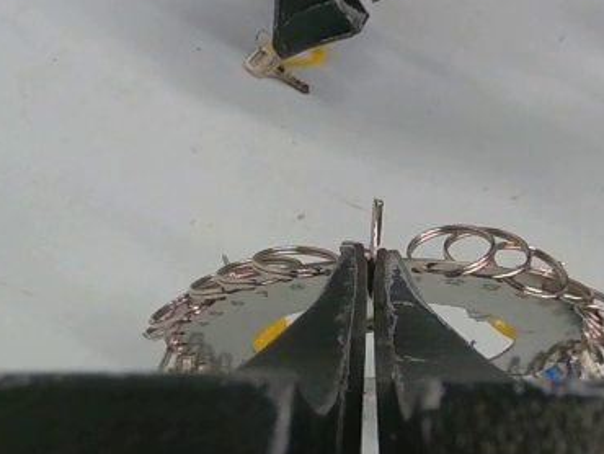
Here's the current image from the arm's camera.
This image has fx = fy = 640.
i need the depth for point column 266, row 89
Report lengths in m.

0.470

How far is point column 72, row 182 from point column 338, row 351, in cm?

38.1

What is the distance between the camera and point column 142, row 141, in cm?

44.9

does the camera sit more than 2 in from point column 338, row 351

yep

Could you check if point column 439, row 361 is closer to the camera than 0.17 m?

yep

